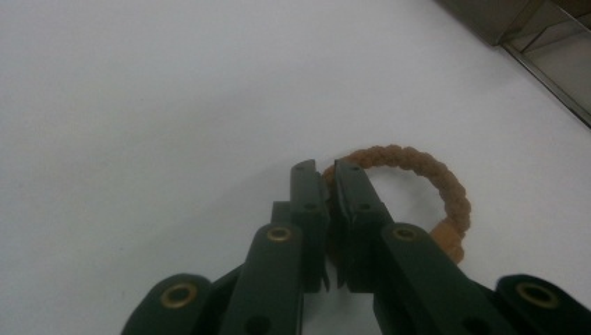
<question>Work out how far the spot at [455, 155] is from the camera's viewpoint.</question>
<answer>13.6 cm.</answer>
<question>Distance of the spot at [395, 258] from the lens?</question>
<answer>5.8 cm.</answer>
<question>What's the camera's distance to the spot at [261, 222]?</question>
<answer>10.8 cm.</answer>
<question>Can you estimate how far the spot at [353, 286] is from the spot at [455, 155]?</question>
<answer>9.1 cm.</answer>
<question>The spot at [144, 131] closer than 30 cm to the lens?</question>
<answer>Yes.</answer>
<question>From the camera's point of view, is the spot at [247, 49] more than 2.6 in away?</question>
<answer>Yes.</answer>
